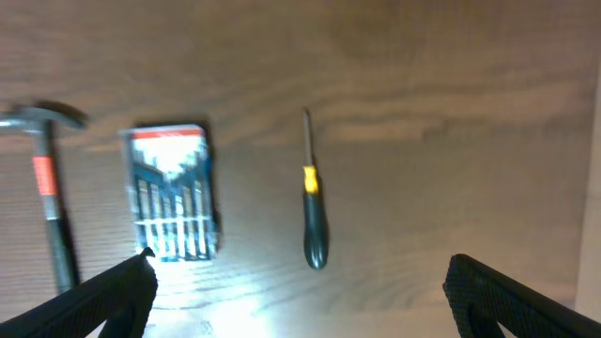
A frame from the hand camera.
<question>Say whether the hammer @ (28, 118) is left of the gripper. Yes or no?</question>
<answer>Yes</answer>
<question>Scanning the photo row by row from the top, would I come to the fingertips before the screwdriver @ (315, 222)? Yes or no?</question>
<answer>No</answer>
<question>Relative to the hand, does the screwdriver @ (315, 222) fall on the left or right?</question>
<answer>Right</answer>
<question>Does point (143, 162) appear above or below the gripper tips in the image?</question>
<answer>Above</answer>
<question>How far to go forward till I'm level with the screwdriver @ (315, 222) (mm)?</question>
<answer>172 mm</answer>
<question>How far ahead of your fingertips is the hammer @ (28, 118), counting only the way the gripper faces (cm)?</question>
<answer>19.4 cm</answer>
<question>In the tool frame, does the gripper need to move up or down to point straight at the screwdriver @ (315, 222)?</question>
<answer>Down</answer>
